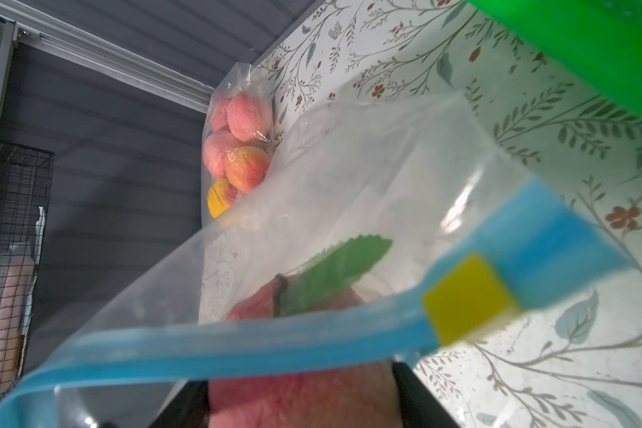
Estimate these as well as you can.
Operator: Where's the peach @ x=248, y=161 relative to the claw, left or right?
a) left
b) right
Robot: a
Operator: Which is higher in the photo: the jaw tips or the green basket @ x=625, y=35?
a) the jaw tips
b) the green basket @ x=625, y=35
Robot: b
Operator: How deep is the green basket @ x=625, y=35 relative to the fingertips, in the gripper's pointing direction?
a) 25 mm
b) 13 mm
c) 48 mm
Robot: c
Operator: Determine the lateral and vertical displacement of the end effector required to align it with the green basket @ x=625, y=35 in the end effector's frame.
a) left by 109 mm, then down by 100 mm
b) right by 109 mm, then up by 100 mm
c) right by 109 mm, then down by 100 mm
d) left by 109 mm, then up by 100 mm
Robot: b
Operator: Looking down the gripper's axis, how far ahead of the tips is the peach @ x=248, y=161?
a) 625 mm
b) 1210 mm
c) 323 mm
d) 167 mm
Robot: c
